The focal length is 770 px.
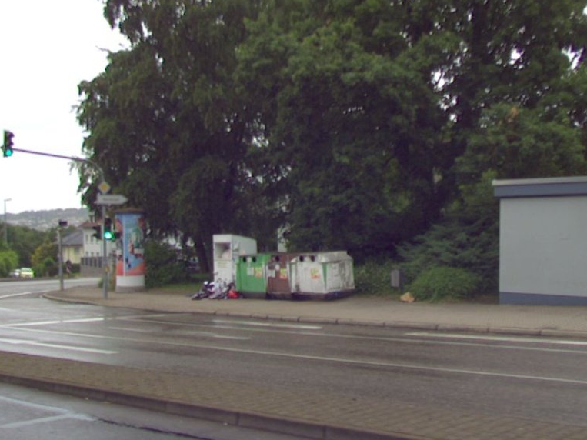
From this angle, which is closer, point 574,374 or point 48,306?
point 574,374

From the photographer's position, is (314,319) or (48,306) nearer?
(314,319)

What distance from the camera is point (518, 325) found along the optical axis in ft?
54.7

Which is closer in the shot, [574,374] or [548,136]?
[574,374]

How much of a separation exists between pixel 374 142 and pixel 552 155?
18.0 feet

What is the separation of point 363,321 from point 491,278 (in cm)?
662

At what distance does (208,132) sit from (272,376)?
24.1 metres

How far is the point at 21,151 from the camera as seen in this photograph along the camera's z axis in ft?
86.3

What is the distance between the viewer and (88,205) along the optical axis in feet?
115

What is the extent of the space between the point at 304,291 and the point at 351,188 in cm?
387

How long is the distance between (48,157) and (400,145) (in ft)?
42.9

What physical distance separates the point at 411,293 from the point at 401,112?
5579mm

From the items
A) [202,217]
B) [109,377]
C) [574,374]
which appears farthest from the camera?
[202,217]

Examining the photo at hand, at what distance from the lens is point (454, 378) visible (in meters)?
9.86

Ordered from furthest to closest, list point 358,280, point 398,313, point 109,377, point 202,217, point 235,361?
point 202,217 → point 358,280 → point 398,313 → point 235,361 → point 109,377

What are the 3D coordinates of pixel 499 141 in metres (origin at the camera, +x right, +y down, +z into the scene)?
(6.08, -2.24, 23.08)

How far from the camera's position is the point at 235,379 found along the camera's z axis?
32.1ft

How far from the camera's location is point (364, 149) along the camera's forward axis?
25.1 meters

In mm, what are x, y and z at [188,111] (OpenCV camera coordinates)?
(-4352, -4349, 31802)

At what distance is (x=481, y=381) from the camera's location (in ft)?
31.3

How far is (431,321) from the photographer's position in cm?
1804

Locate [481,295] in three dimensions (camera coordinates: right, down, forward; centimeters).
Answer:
(578, 226, 2381)

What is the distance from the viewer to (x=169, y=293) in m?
30.6
